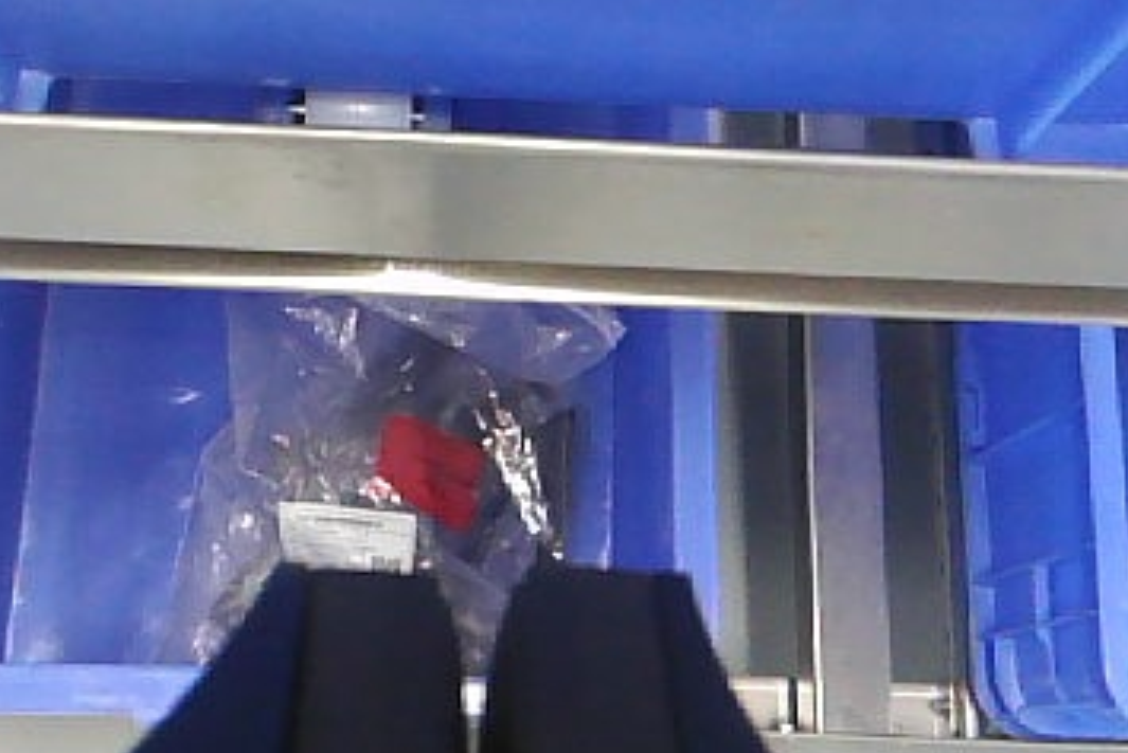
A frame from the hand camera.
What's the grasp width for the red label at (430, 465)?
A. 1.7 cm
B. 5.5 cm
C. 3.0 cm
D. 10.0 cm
B

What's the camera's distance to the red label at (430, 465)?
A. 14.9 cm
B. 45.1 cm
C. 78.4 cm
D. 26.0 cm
C

